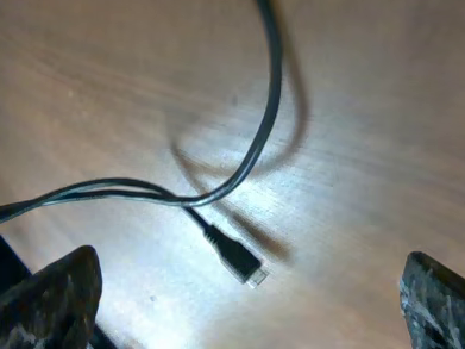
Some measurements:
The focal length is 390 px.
am i left of the black USB plug
Write 1 for yes and 0 for no.
0
